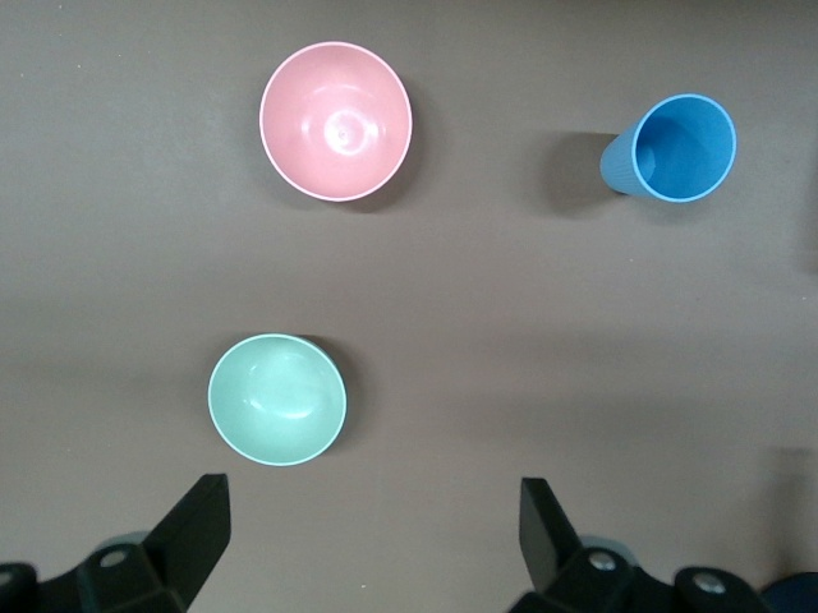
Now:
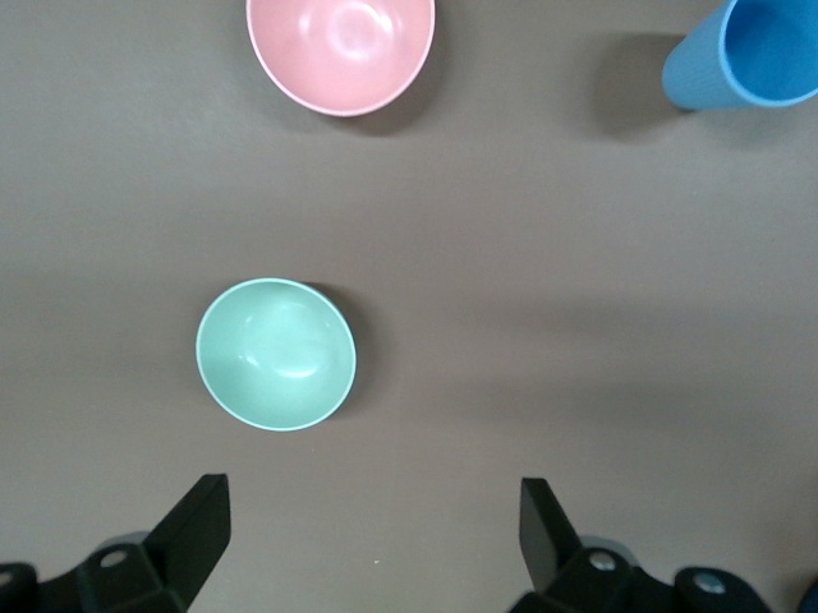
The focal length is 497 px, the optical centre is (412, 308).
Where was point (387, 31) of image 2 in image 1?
[374, 133]
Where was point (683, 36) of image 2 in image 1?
[615, 135]
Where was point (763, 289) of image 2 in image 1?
[693, 340]
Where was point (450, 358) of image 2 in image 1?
[428, 400]
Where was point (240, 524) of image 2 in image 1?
[240, 552]
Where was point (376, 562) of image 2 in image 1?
[363, 586]
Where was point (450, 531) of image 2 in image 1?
[430, 557]
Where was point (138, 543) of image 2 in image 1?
on the gripper
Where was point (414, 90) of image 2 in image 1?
[396, 176]
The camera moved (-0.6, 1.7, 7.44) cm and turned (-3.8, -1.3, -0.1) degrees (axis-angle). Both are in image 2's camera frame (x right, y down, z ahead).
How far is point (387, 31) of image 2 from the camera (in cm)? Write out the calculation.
In image 1: (374, 133)
Lens distortion: small
Without the rotation = (374, 133) rotated by (3.8, 1.3, 0.1) degrees = (385, 95)
Shift in y = 95 - 31 = 64 px
Pixels from centre = 95 - 308 = -213 px
Depth = (focal length × move down - pixels from centre × move ahead) / shift = (497 × 1.7 - (-213) × 7.44) / 64 = (844.9 - (-1584.72)) / 64 = 2429.62 / 64 = 38.0 cm
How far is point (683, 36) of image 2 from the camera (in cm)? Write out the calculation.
In image 1: (615, 135)
Lens distortion: small
Without the rotation = (615, 135) rotated by (3.8, 1.3, 0.1) degrees = (634, 96)
Shift in y = 96 - 36 = 60 px
Pixels from centre = 96 - 308 = -212 px
Depth = (focal length × move down - pixels from centre × move ahead) / shift = (497 × 1.7 - (-212) × 7.44) / 60 = (844.9 - (-1577.28)) / 60 = 2422.18 / 60 = 40.4 cm
